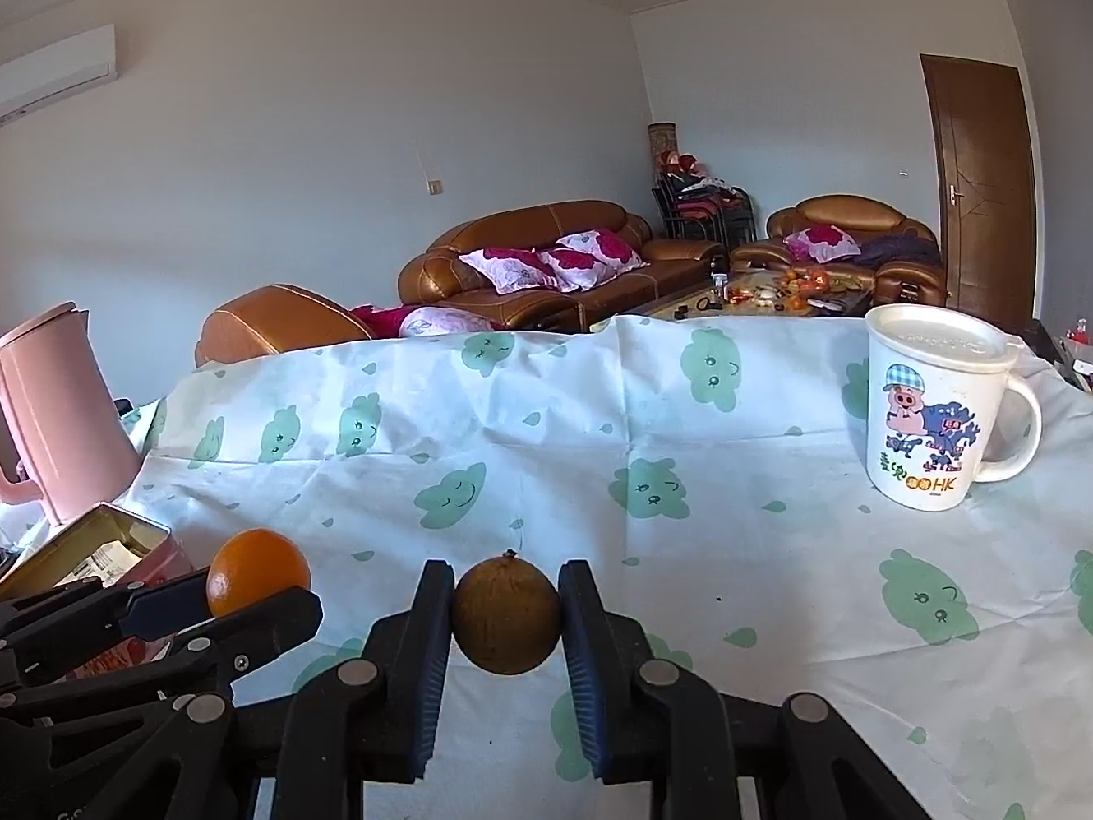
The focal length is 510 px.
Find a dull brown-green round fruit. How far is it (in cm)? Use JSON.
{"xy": [506, 604], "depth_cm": 10.5}
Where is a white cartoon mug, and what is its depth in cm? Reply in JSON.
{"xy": [927, 415], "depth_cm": 18.8}
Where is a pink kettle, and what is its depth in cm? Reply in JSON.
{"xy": [77, 452], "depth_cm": 38.8}
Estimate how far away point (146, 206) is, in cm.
176.7
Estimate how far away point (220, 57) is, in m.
1.715
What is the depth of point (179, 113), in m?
1.706
